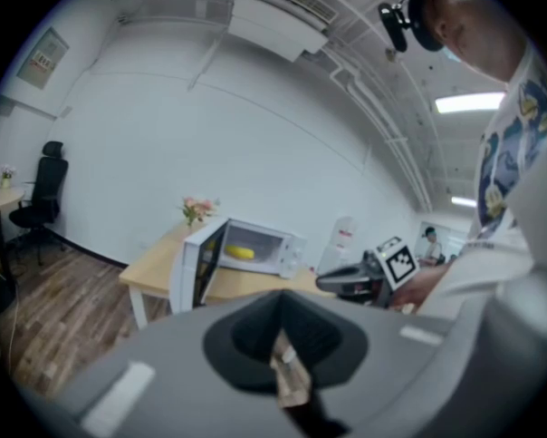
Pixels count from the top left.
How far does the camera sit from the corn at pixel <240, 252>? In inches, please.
Depth: 26.3 inches.
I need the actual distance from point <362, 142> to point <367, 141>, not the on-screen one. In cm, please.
Close to 19.2 centimeters.
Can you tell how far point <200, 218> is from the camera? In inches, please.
Somewhere near 25.5 inches.
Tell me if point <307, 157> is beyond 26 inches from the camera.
yes
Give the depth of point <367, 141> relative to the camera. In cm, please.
It's 205.1 centimeters away.
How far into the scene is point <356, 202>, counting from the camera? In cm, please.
It's roughly 211.0 centimeters from the lens.
